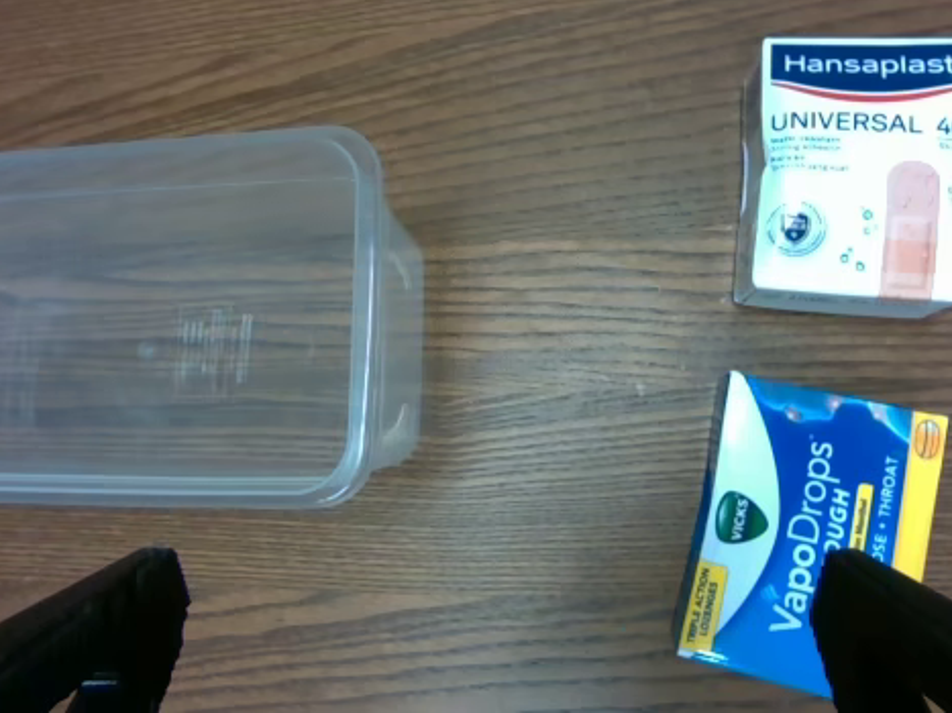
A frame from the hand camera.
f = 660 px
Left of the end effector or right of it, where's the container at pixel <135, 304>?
Left
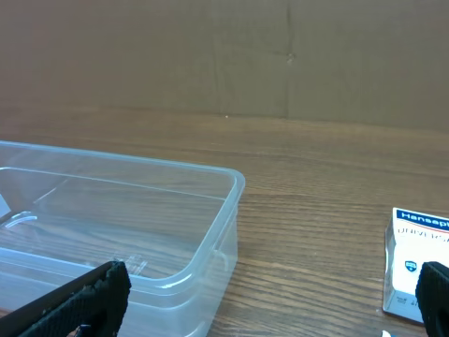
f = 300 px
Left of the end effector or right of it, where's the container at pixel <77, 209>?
Left
